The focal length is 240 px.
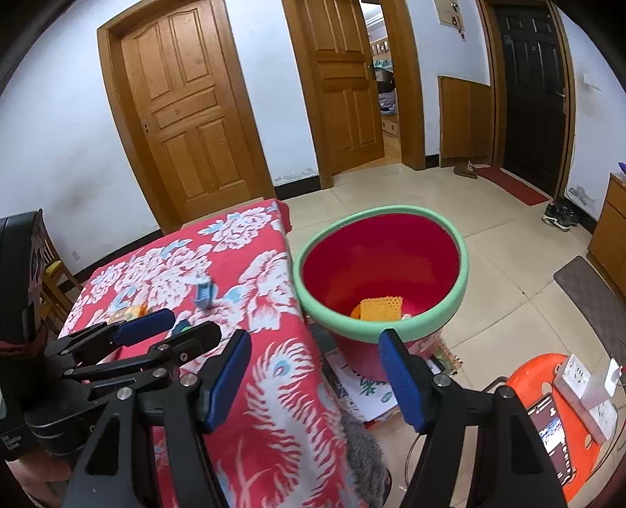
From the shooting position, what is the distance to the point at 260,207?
0.465 m

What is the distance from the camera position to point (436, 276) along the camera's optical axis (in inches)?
15.03

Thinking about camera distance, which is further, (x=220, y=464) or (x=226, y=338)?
(x=226, y=338)

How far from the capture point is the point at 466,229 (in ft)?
3.767

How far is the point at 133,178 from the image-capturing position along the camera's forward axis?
1.315 m

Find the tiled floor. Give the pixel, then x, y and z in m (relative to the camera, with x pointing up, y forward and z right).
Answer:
(501, 254), at (0.090, 0.955, 0.966)

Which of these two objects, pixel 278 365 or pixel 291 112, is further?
pixel 291 112

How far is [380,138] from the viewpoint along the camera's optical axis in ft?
6.808

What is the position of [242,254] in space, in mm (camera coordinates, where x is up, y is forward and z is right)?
(26, 348, -106)

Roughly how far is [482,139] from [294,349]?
2636 millimetres

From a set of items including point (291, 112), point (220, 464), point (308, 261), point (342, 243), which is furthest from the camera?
point (291, 112)

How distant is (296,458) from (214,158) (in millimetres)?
1954

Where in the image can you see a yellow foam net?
[382,307]

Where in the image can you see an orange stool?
(576,424)

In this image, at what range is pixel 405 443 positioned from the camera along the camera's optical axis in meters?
0.513

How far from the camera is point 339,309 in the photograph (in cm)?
49.2

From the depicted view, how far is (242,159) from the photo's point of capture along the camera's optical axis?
1668 millimetres

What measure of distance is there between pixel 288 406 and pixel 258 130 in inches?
65.68

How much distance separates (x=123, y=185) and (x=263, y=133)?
3.770ft

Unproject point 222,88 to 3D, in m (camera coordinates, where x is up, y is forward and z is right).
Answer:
(1.332, 1.268, -0.663)
